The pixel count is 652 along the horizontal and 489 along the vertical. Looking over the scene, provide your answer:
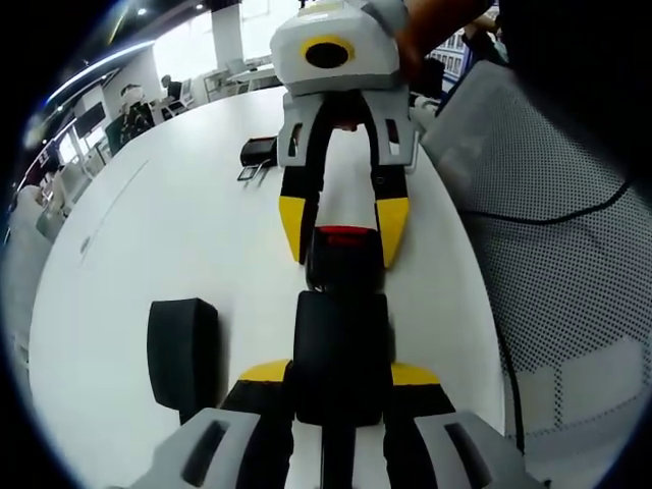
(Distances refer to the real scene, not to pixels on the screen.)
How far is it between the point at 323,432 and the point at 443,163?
30.4 cm

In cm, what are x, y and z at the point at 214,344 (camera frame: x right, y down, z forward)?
(-8.0, 5.5, 11.9)

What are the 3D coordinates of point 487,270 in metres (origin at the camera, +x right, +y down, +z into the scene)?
(0.136, 0.008, 0.159)

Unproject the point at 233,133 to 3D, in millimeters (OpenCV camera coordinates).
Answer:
(-185, -231, 310)

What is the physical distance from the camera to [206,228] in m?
0.18

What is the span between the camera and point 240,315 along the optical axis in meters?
0.14

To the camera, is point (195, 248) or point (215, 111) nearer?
point (195, 248)

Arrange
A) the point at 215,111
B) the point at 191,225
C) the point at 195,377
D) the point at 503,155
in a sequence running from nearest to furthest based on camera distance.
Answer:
the point at 195,377 → the point at 503,155 → the point at 191,225 → the point at 215,111

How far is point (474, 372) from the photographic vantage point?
0.365ft

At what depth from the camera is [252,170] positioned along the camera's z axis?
22.8 cm

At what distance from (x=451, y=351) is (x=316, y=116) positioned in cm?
18.8

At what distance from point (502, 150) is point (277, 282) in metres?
0.23

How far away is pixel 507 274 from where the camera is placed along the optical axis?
0.440ft

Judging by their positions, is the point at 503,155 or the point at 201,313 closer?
the point at 201,313

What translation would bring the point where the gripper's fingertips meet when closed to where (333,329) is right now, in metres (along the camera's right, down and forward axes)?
(-0.004, -0.025, -0.013)

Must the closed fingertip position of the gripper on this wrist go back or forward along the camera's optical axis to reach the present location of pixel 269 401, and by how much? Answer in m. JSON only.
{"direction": "back", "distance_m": 0.049}

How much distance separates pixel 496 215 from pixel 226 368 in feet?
0.81

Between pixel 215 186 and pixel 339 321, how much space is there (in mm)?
221

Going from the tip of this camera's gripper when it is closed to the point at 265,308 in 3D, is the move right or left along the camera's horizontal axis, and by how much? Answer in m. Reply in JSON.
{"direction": "left", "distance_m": 0.052}

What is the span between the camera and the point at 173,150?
316mm

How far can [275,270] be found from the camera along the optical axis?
15.7cm

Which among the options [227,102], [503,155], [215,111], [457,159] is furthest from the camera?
[227,102]

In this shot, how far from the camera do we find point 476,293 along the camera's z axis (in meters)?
0.14

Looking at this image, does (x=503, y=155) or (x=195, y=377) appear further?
(x=503, y=155)

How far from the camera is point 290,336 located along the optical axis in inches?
5.12

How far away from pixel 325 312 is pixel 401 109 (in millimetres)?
138

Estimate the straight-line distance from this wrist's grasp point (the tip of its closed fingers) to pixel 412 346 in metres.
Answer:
0.05
